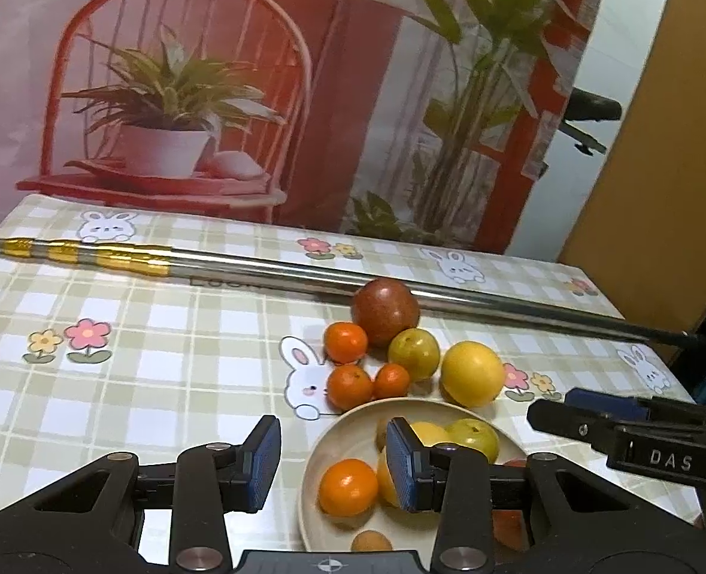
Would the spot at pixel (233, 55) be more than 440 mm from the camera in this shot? yep
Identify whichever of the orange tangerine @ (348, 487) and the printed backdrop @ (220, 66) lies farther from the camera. printed backdrop
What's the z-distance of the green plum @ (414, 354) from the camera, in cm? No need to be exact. 37
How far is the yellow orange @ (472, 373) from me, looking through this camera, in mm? 362
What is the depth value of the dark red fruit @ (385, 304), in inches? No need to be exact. 15
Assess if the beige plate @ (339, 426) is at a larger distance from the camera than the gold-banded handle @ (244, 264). nope
